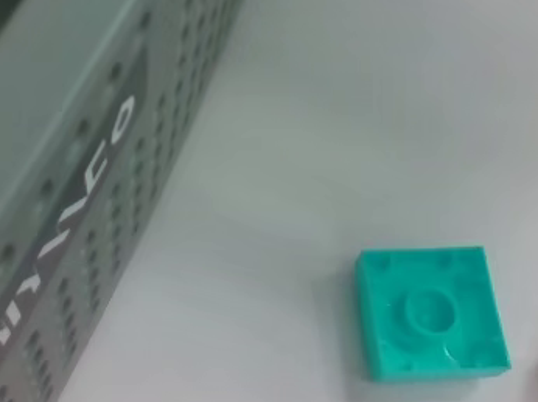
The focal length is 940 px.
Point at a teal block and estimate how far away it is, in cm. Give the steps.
Position in the image: (426, 300)
Edge pixels: (361, 316), (496, 311)
Size in pixels = sqrt((496 - 361)**2 + (316 - 311)**2) = 135 px
Real size ~ 3.3 cm
Depth = focal length * real size / size in pixels = 940 * 3.3 / 135 = 23.0 cm
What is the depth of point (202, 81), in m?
0.230
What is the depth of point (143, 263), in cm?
24.7
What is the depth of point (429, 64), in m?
0.278
